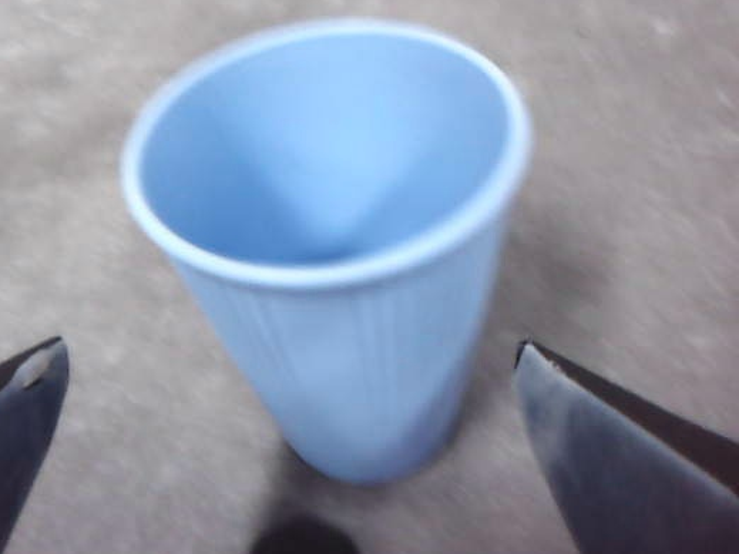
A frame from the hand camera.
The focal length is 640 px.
How far to the side of the end effector does the blue cup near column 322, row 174 lie? Measure in centimeters.
right by 0.8 cm

How far forward along the gripper's pointing direction does the blue cup sit relative to the gripper's fingertips? Measure in centimeters.
approx. 5.9 cm

in gripper-cam coordinates, is the blue cup an up move or a down move?
up

